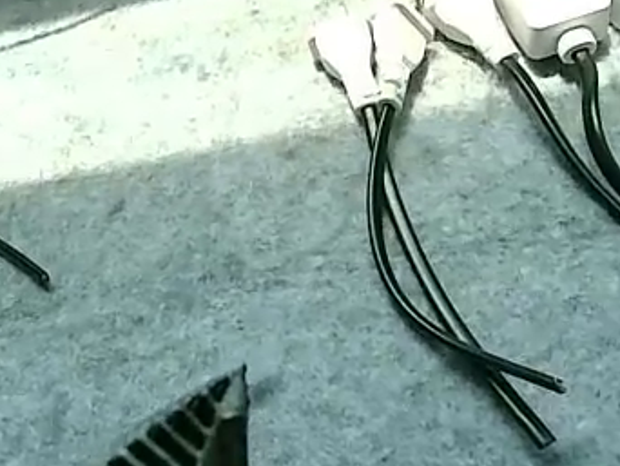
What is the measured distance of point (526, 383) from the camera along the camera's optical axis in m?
0.224

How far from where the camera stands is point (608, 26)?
27.1 centimetres

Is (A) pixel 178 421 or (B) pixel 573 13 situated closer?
(A) pixel 178 421

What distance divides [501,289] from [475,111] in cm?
6.6

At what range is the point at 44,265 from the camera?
276mm

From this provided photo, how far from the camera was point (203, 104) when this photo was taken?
0.981 feet

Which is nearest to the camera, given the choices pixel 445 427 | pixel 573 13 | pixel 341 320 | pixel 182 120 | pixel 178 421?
pixel 178 421

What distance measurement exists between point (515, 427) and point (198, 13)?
200 millimetres

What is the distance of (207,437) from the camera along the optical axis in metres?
0.110

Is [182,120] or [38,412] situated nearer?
[38,412]

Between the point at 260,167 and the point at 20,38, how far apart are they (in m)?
0.131

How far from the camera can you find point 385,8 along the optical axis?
0.283 meters

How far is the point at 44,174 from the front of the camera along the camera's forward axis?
29.7cm

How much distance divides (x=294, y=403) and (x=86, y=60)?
0.169 metres

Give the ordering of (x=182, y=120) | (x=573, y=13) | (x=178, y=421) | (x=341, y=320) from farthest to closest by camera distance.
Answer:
(x=182, y=120), (x=573, y=13), (x=341, y=320), (x=178, y=421)

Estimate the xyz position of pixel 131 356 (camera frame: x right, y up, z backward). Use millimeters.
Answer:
(-55, -38, -251)

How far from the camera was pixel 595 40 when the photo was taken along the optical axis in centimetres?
26.7

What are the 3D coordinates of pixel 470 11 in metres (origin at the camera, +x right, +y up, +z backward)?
(0.054, 0.075, -0.284)

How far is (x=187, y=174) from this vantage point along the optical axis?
0.284 metres

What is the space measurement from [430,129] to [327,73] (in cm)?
4.6

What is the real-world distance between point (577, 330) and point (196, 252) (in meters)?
0.119

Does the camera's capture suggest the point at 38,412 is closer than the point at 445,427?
No

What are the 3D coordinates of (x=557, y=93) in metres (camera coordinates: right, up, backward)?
(0.080, 0.045, -0.271)
